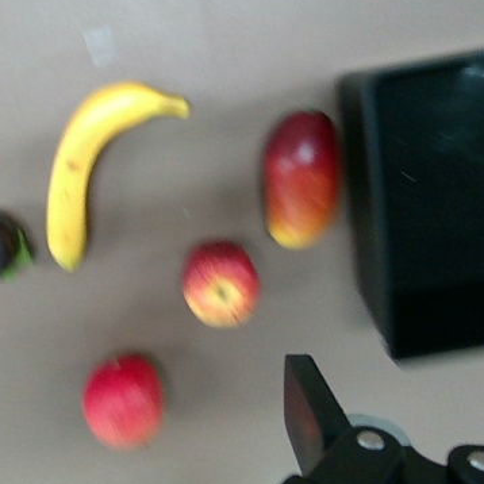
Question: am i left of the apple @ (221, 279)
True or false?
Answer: True.

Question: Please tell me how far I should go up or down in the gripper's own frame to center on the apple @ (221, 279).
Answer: Down by 5.4 cm.

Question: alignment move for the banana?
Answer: Left by 3.0 cm, up by 9.1 cm.

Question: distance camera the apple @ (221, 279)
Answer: 44.4 cm.

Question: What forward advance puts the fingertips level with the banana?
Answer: 28.1 cm.

